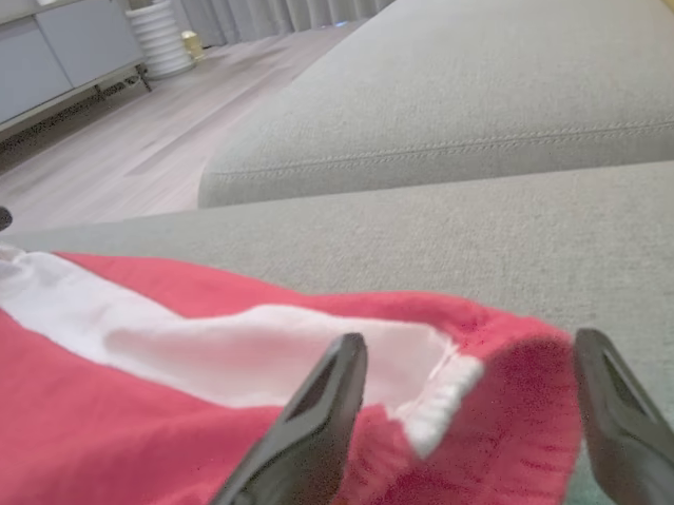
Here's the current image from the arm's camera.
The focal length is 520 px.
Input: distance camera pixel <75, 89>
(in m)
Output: 2.76 m
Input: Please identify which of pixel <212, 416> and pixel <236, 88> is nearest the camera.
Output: pixel <212, 416>
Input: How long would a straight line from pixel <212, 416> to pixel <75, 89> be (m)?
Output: 2.94 m
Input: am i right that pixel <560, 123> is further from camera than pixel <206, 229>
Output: yes
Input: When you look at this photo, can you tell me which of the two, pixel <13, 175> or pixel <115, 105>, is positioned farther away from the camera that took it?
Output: pixel <115, 105>
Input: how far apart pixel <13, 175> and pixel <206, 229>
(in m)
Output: 2.33 m
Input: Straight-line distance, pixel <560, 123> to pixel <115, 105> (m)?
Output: 2.99 m
